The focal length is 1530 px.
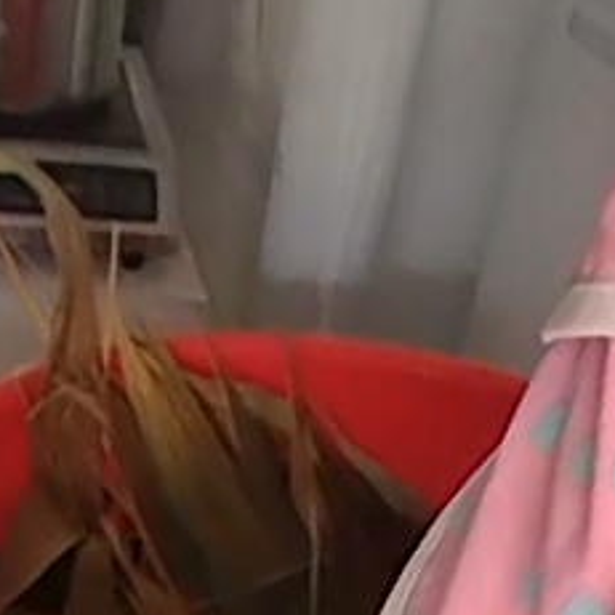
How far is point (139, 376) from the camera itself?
3.029 ft

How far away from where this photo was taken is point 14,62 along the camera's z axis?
54.47 inches

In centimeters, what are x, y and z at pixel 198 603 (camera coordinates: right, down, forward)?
(-6.5, 17.7, 90.9)

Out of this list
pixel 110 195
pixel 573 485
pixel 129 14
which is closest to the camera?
pixel 573 485

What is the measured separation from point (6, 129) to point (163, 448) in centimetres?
53.6

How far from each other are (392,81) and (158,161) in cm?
22.1

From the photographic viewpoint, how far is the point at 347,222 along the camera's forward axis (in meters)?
1.407

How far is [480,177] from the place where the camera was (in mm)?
1539

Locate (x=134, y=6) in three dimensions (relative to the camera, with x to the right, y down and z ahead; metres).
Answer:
(-0.166, -0.285, 1.491)

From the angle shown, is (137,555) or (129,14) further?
(129,14)

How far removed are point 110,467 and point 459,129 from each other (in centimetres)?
70.2

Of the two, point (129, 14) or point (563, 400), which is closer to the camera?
point (563, 400)

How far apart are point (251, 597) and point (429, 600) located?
0.657 metres

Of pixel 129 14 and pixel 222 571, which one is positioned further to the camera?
pixel 129 14

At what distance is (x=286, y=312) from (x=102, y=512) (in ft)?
1.646

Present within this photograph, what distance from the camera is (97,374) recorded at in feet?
2.978

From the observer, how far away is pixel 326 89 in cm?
137.4

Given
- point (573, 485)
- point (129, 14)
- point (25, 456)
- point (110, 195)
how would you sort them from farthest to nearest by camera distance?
point (129, 14), point (110, 195), point (25, 456), point (573, 485)

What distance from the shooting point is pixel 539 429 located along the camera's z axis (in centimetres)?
26.3

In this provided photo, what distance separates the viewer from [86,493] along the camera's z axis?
2.934 ft

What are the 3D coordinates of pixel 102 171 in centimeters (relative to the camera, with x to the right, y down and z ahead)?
(-16.8, -11.1, 126.3)

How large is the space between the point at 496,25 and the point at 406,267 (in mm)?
247

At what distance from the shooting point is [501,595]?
254 mm
